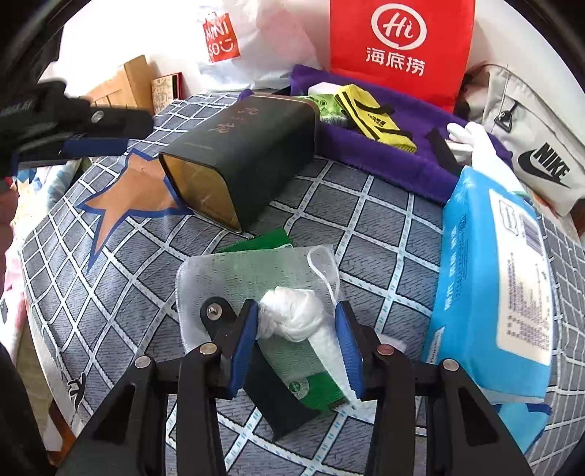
distance camera point (x=449, y=306)
Report lengths in inches. 4.1 inches
distance camera point (x=235, y=66)
Report lengths in inches. 11.0 inches
distance camera point (x=343, y=118)
Report lengths in inches. 9.1 inches
